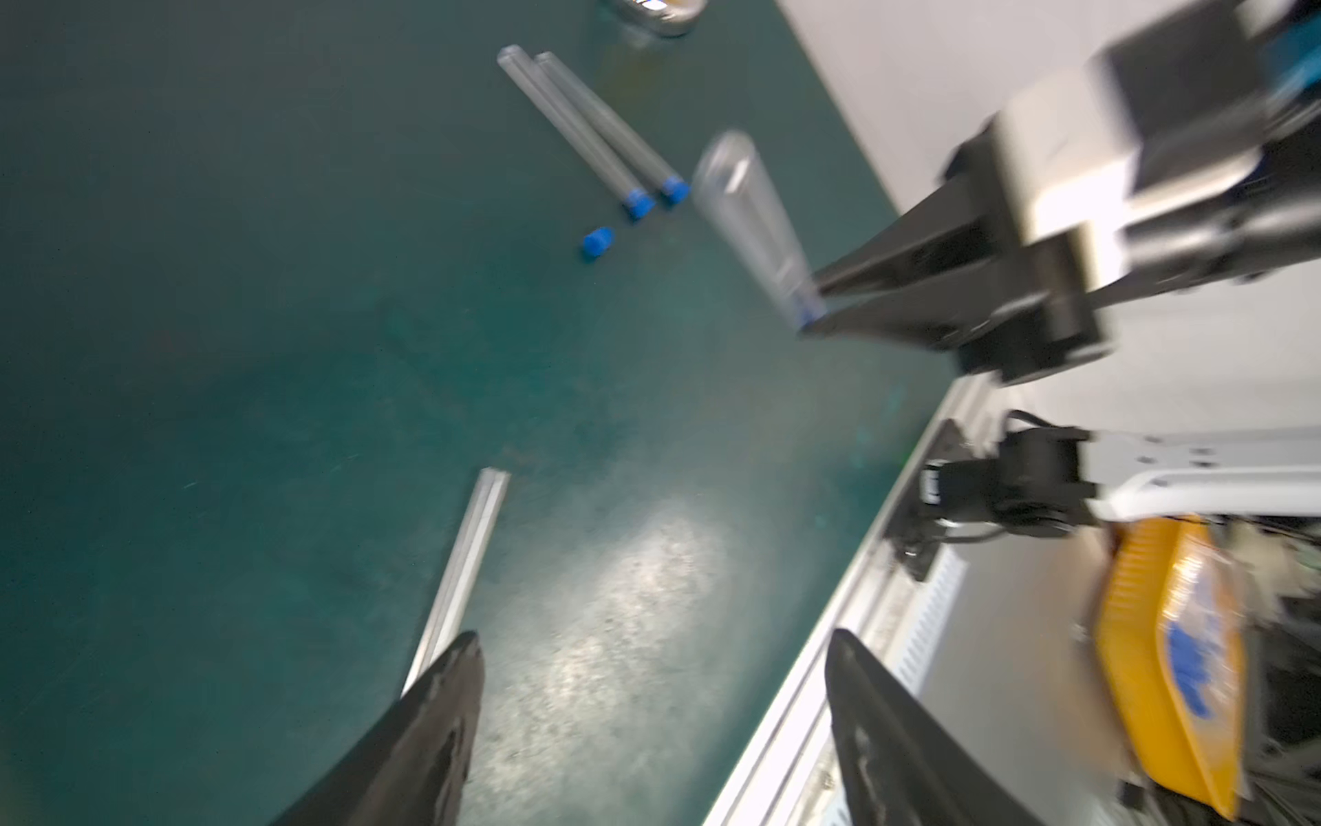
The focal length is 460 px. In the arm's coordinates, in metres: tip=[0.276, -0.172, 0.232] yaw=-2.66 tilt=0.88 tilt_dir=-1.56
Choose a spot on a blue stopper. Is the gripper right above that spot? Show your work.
Blue stopper: pixel (598, 239)
Going straight down, the gripper lands at: (473, 584)
Error right in the image ≈ 0.066 m
Error up in the image ≈ 0.241 m
Image right, in the arm's axes = (cos(yaw), sin(yaw)) = (cos(-2.66), sin(-2.66)) = (-0.886, -0.463)
Image up, in the arm's axes = (-sin(yaw), cos(yaw)) = (0.463, -0.886)
Move = error right × image right + error up × image up = 0.066 × (-0.886, -0.463) + 0.241 × (0.463, -0.886) = (0.053, -0.244) m
Goal = tip + move = (0.276, -0.172) + (0.053, -0.244) = (0.329, -0.416) m
Length of the move = √(0.053² + (-0.244)²) = 0.250 m
Lined up (within 0.02 m)? 0.250 ≥ 0.02, so no
